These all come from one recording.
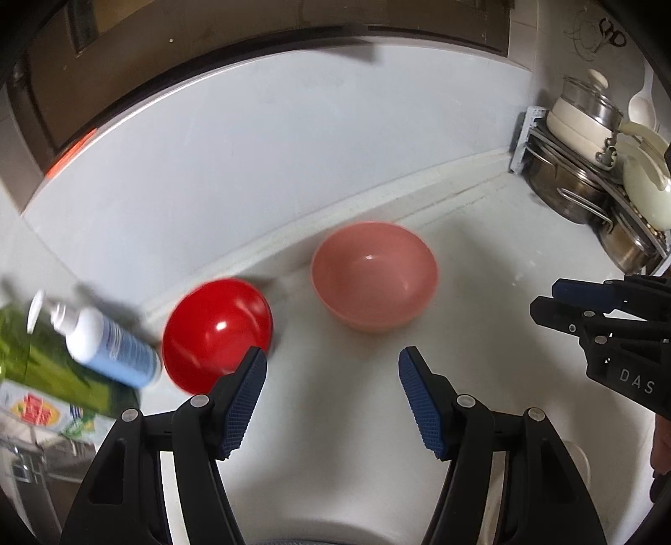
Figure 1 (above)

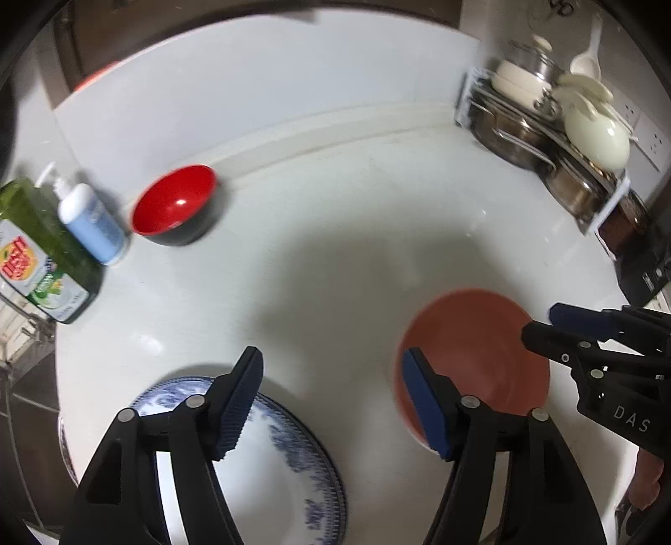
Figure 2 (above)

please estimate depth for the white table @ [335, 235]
The white table @ [335, 235] lies at roughly 11.2 inches from the camera.
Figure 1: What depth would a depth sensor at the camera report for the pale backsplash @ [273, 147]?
The camera is separated from the pale backsplash @ [273, 147] by 7.8 inches.
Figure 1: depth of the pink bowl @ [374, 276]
Looking through the camera, the pink bowl @ [374, 276] is about 11.0 inches away.
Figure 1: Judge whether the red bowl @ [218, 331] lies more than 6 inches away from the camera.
Yes.
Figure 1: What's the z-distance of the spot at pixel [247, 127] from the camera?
In camera coordinates, the spot at pixel [247, 127] has a depth of 6.8 inches.
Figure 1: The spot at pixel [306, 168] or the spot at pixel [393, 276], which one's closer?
Comparing how far the spot at pixel [393, 276] and the spot at pixel [306, 168] are from the camera, the nearer is the spot at pixel [306, 168].
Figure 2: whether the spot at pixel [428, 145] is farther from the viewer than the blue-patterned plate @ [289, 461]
Yes.
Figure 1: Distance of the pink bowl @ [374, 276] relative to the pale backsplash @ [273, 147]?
In the real scene, the pale backsplash @ [273, 147] and the pink bowl @ [374, 276] are separated by 6.7 inches, point to point.
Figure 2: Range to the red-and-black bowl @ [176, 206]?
Looking through the camera, the red-and-black bowl @ [176, 206] is about 11.1 inches away.
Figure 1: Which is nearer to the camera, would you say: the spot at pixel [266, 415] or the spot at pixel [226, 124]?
Between the spot at pixel [266, 415] and the spot at pixel [226, 124], the one more in the foreground is the spot at pixel [226, 124].
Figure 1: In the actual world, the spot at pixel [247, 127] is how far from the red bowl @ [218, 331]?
The distance from the spot at pixel [247, 127] to the red bowl @ [218, 331] is 8.0 inches.
